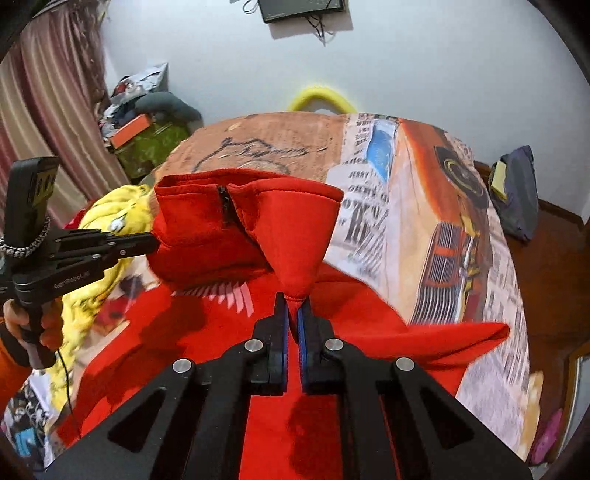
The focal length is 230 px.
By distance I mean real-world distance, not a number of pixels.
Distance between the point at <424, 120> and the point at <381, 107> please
23.3 centimetres.
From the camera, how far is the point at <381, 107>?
91.3 centimetres.
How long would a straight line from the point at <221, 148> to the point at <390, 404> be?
51.3 centimetres.
